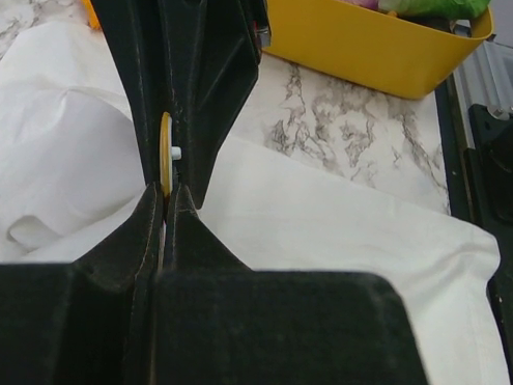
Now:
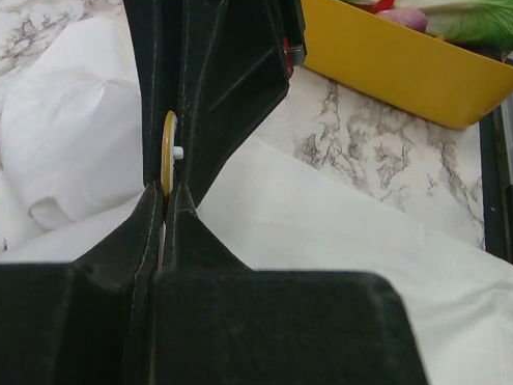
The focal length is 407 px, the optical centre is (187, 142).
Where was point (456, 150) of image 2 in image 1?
[416, 120]
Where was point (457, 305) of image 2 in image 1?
[430, 272]
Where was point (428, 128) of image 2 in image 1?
[388, 101]
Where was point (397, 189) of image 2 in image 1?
[365, 166]
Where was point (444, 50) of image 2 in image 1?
[396, 25]
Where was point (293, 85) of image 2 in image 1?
[260, 71]
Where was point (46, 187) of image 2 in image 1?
[18, 209]
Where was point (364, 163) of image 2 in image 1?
[332, 144]
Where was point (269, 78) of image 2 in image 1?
moved
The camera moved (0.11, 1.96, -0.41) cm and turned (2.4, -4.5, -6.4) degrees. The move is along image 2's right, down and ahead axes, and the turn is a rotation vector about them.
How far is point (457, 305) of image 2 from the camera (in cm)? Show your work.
Same point in image 1: (430, 272)
Lens distortion: small
With the camera's turn undone = (430, 272) rotated by (-2.4, 4.5, 6.4) degrees = (462, 328)
Shift in y = 328 - 305 = 23 px
Pixels from centre = 328 - 142 = 186 px
Depth = (focal length * move down - pixels from centre * move ahead) / shift = (407 * 1.96 - 186 * (-0.41)) / 23 = (797.72 - (-76.26)) / 23 = 873.98 / 23 = 38.0 cm
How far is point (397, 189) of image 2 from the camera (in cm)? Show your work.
Same point in image 1: (365, 166)
Lens distortion: small
With the camera's turn undone = (365, 166) rotated by (-2.4, 4.5, 6.4) degrees = (400, 207)
Shift in y = 207 - 189 = 18 px
Pixels from centre = 207 - 142 = 65 px
Depth = (focal length * move down - pixels from centre * move ahead) / shift = (407 * 1.96 - 65 * (-0.41)) / 18 = (797.72 - (-26.65)) / 18 = 824.37 / 18 = 45.8 cm
